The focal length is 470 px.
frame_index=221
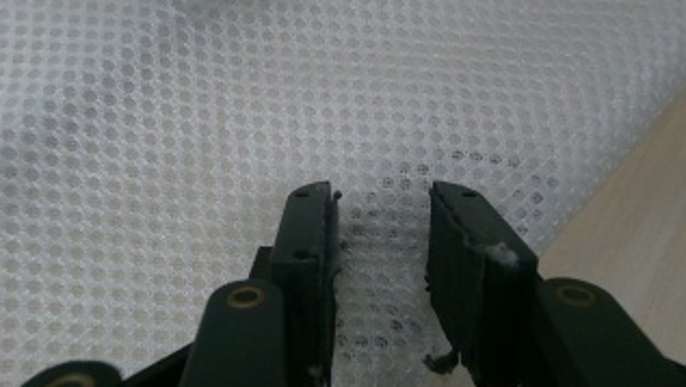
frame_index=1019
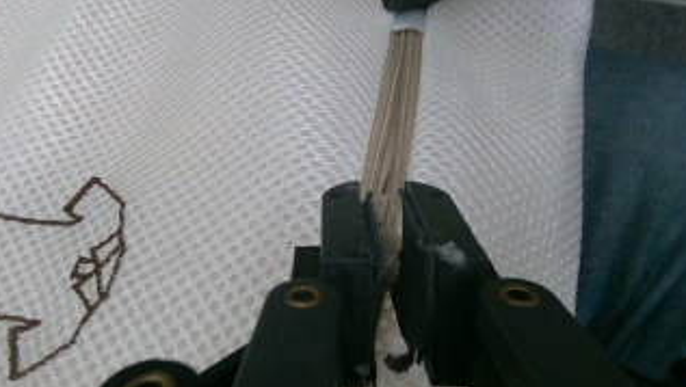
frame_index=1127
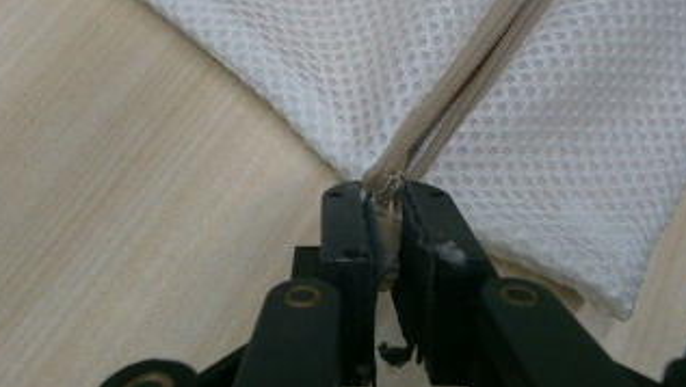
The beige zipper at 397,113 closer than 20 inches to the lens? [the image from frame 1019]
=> Yes.
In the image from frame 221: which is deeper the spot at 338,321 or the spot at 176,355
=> The spot at 338,321.
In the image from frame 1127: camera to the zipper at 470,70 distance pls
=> Approx. 4.9 inches.
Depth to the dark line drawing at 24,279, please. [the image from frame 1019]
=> Approx. 6.0 inches.
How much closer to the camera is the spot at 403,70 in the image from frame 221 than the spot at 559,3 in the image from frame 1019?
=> 2.3 inches.
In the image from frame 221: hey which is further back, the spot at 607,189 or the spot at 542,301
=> The spot at 607,189.
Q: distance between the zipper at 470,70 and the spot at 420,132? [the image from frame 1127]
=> Approx. 0.9 inches.
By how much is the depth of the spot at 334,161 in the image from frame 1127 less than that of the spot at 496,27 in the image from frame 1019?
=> 2.4 inches.
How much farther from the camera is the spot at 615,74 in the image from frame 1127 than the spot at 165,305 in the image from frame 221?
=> 1.7 inches.
